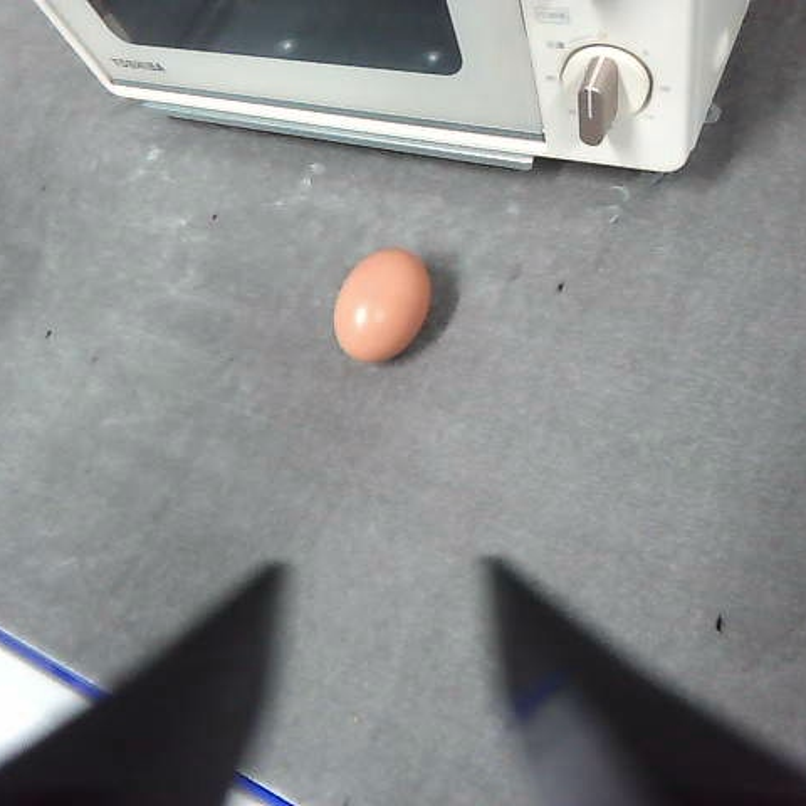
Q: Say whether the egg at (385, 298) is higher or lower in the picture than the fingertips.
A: Higher
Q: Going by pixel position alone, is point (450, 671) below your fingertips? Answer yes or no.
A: Yes
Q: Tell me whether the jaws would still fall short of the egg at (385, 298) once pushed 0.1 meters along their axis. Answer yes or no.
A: Yes
